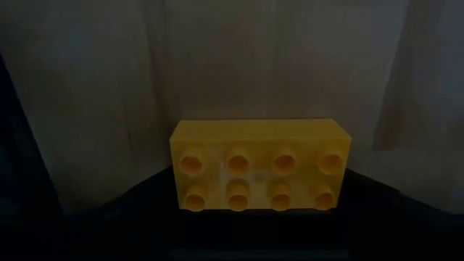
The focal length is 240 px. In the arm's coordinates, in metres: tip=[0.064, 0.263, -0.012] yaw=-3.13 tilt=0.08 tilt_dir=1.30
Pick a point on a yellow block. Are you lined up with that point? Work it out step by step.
Yellow block: at (259, 163)
Going straight down, the gripper lands at: (257, 172)
Offset right in the image ~ -0.001 m
Offset up in the image ~ 0.018 m
Image right, in the arm's axes = (cos(yaw), sin(yaw)) = (cos(-3.13), sin(-3.13)) = (-1.000, -0.012)
Image up, in the arm's axes = (-sin(yaw), cos(yaw)) = (0.012, -1.000)
Move = offset right * image right + offset up * image up = -0.001 * (-1.000, -0.012) + 0.018 * (0.012, -1.000) = (0.001, -0.018) m
New position = tip + move = (0.064, 0.263) + (0.001, -0.018) = (0.065, 0.245) m
Length of the move = sqrt(0.001**2 + (-0.018)**2) = 0.018 m
Lined up (within 0.02 m)? 0.018 < 0.02, so yes
